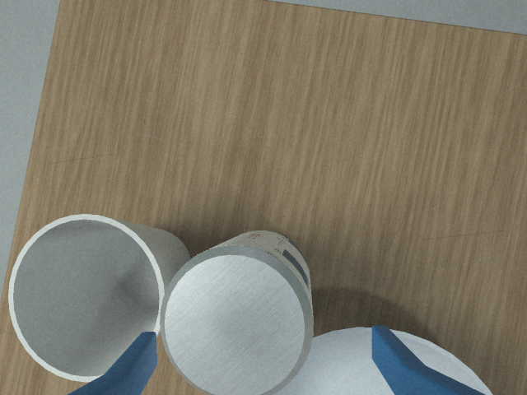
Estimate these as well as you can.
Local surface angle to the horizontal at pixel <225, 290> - 0 degrees
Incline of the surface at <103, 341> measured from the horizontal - 81 degrees
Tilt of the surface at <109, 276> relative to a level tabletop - 81 degrees
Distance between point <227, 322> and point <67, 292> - 13 cm
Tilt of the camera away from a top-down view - 7 degrees
